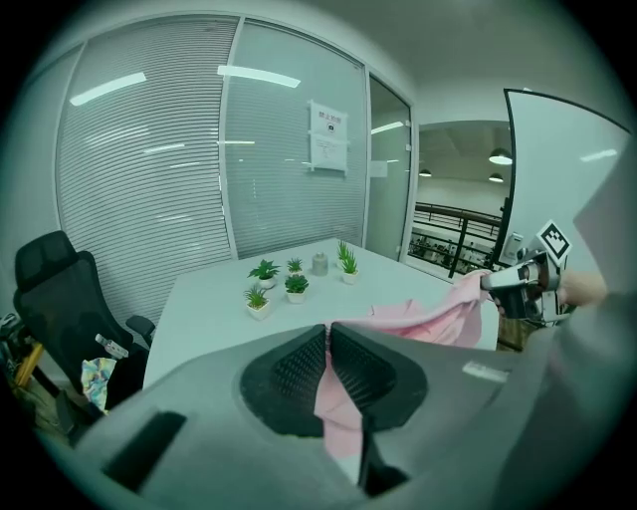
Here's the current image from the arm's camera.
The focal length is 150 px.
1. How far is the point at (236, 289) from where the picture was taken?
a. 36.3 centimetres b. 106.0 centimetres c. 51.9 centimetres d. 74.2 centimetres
c
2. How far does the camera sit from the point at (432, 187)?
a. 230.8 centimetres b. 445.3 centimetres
b
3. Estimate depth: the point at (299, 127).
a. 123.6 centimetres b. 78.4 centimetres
b
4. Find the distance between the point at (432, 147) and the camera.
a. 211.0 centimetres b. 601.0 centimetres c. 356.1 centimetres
c
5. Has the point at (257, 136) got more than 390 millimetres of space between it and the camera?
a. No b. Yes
b
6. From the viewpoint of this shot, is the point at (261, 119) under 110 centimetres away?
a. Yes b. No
a
